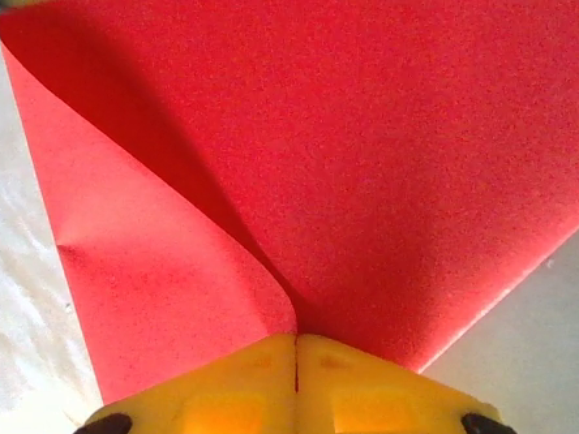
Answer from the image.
Operator: distance left right from fingers to the red sheet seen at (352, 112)? In metres, please.
Robot: 0.008 to the right
